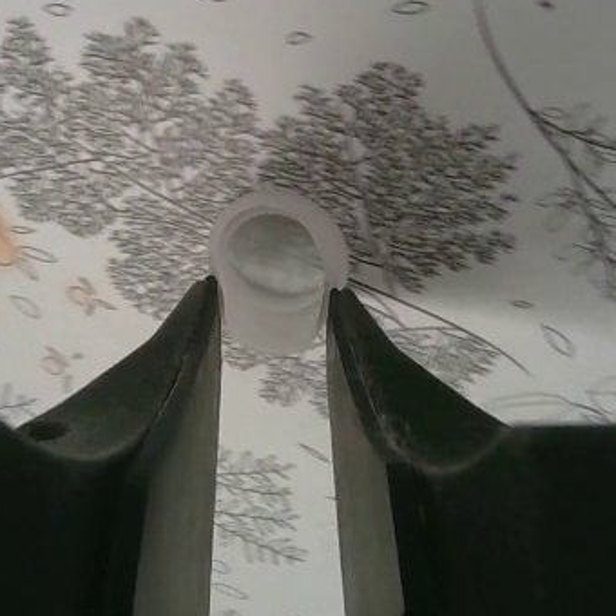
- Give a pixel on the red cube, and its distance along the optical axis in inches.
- not in frame
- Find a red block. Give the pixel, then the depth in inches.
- no red block in this image
- Point to a whitish bottle cap, then give the depth in inches.
- column 278, row 258, 6 inches
